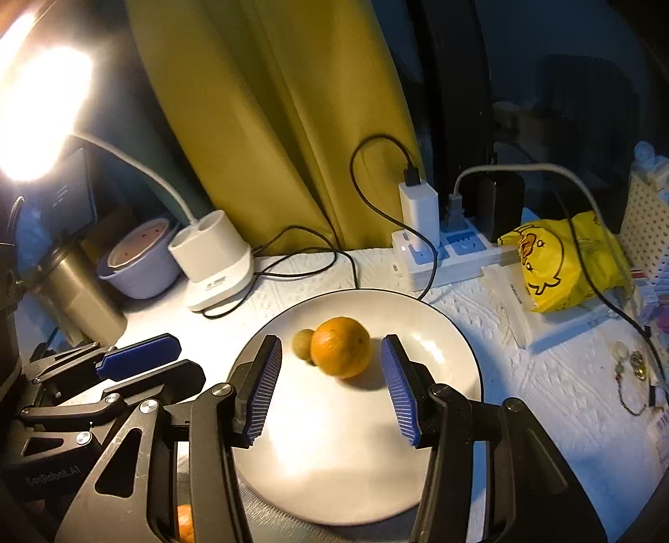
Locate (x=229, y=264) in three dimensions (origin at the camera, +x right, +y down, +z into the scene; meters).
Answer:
(-0.129, -0.012, 0.309)

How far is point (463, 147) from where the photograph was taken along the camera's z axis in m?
0.24

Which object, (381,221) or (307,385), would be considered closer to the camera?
(307,385)

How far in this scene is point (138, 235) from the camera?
0.34 meters

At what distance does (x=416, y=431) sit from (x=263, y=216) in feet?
0.96

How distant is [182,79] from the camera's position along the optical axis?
0.17m

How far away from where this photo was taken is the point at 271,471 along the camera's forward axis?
0.13 m

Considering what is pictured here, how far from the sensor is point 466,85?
19.3 cm

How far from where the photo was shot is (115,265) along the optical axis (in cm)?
27.4

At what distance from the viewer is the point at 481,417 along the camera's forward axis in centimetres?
6.4

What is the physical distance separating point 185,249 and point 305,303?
0.18 m

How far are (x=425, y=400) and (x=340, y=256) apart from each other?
0.798ft

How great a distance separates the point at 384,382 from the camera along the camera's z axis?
170 mm

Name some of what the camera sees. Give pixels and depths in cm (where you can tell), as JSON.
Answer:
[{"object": "yellow duck bag", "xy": [556, 259]}, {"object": "small greenish fruit", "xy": [304, 343], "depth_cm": 19.2}, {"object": "white plate", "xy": [439, 334], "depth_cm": 17.1}, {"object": "power strip", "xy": [451, 255], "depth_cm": 22.5}]

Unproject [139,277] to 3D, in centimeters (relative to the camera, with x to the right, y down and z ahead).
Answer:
(-25.8, 0.6, 27.6)

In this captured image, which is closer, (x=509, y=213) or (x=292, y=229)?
(x=509, y=213)

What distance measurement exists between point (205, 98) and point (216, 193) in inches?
5.04

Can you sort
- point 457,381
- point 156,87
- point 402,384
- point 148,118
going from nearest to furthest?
1. point 402,384
2. point 457,381
3. point 156,87
4. point 148,118
